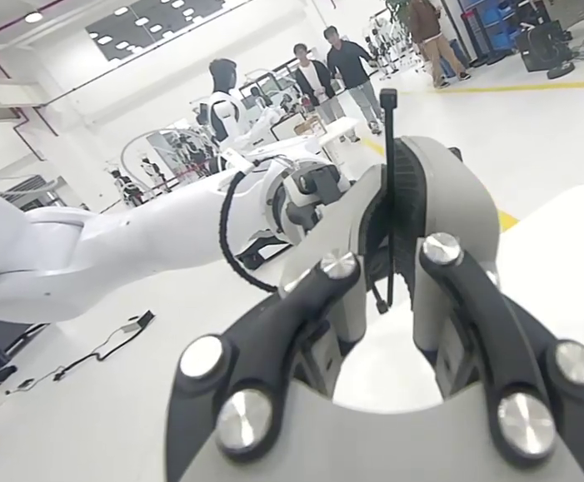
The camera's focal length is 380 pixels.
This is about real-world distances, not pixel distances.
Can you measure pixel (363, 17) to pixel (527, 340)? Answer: Approximately 23.5 feet.
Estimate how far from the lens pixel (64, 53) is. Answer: Approximately 23.0 feet.
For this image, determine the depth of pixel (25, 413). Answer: Approximately 11.5 feet.
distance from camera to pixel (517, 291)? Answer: Approximately 1.5 feet.
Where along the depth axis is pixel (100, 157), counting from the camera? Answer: Approximately 23.6 feet.
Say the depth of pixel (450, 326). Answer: Approximately 0.3 feet.
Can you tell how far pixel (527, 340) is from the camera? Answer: Approximately 0.2 feet.
